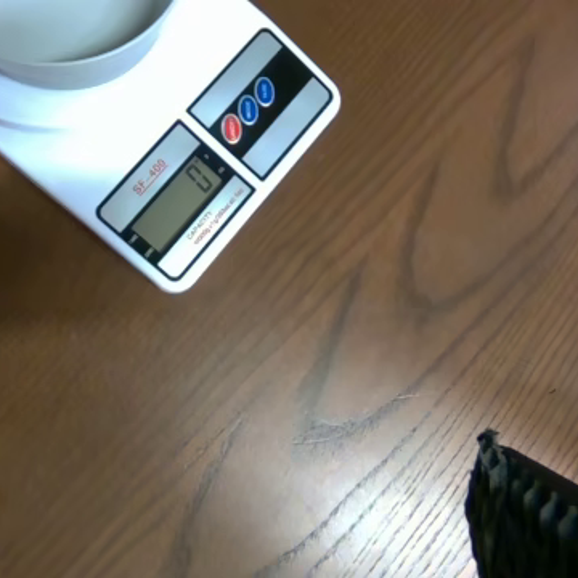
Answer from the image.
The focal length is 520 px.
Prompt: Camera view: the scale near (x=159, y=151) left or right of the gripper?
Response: left

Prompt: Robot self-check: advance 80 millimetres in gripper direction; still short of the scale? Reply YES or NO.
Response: YES

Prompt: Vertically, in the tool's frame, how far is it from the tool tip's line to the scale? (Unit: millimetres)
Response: 17 up

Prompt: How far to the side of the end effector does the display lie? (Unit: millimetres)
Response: 23 to the left

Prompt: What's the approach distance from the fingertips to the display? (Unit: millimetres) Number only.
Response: 197

